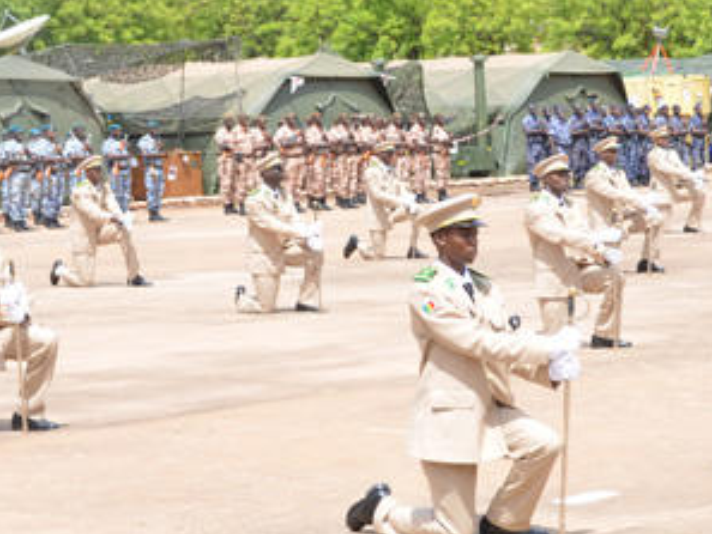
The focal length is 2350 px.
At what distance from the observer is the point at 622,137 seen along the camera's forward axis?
180 ft

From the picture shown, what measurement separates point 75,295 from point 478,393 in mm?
17697

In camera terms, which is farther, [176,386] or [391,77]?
[391,77]

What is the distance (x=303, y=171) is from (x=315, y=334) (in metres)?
26.1

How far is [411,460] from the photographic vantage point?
14321 mm

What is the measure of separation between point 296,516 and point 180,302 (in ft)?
47.9

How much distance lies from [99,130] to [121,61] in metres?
6.11

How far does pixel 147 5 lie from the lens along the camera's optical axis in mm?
80033

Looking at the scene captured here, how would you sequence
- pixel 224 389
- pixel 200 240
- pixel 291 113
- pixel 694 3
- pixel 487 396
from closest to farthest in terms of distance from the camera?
pixel 487 396, pixel 224 389, pixel 200 240, pixel 291 113, pixel 694 3

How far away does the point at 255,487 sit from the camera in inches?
537

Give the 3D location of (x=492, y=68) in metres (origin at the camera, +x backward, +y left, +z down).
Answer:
(-58.57, -3.40, -4.96)

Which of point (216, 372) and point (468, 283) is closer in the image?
point (468, 283)

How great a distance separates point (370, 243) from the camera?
33406 millimetres

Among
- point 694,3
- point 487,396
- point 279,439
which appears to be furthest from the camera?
point 694,3

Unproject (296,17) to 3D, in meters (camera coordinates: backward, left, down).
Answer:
(-78.69, 1.99, -8.31)

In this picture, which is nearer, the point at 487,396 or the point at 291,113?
the point at 487,396

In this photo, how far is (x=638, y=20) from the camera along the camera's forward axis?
7416 cm

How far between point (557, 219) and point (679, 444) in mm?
6062

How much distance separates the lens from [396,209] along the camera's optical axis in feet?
107

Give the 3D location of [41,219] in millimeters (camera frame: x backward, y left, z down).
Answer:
(-46141, 6050, -932)

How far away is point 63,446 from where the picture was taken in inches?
617

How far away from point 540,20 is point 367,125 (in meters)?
26.0

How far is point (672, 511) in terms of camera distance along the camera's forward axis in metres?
12.3
